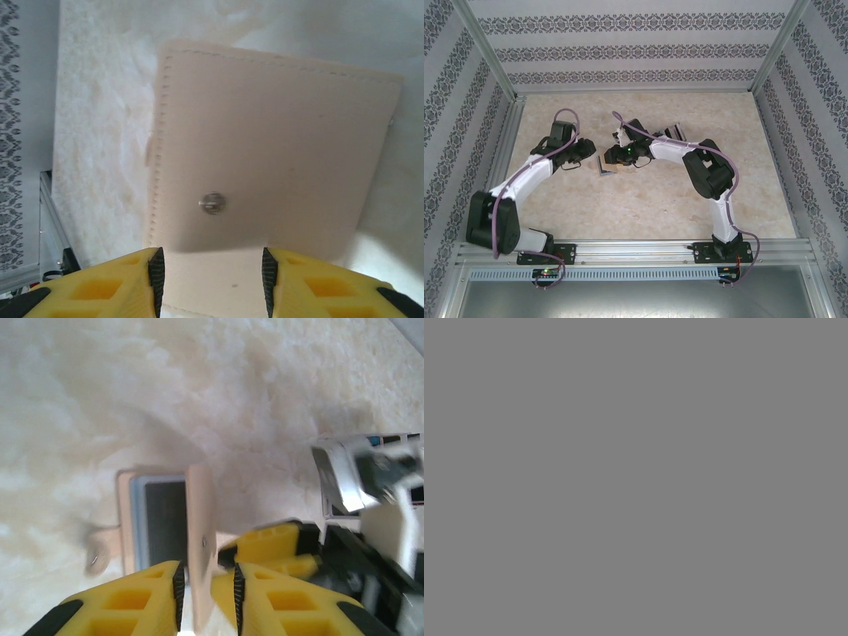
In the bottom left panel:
fingertip plane to the snap located at x=99, y=549: 7.6 cm
the snap located at x=99, y=549 lateral side: Left
